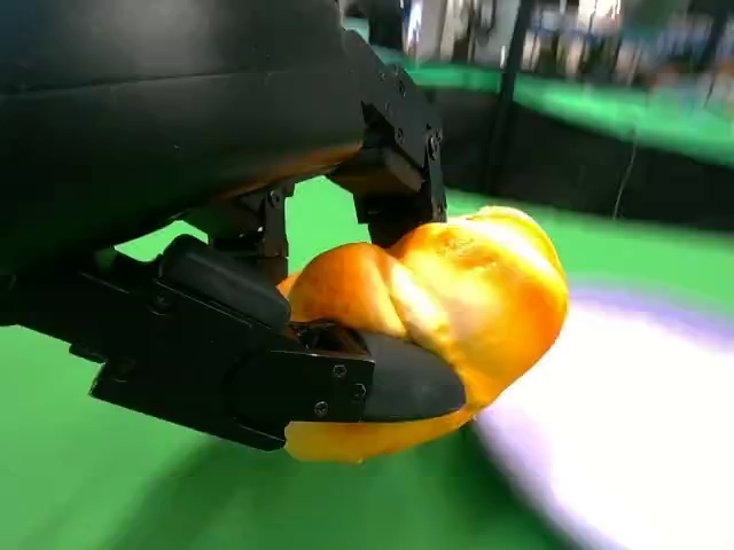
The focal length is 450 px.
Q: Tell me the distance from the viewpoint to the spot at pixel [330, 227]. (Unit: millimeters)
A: 398 mm
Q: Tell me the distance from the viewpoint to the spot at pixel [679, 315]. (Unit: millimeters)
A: 288 mm
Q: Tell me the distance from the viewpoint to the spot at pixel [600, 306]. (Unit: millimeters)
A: 292 mm
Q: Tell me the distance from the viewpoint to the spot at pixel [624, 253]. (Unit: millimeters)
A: 394 mm
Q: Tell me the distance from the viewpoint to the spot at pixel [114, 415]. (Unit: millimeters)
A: 187 mm
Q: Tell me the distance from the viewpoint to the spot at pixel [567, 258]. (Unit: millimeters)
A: 376 mm
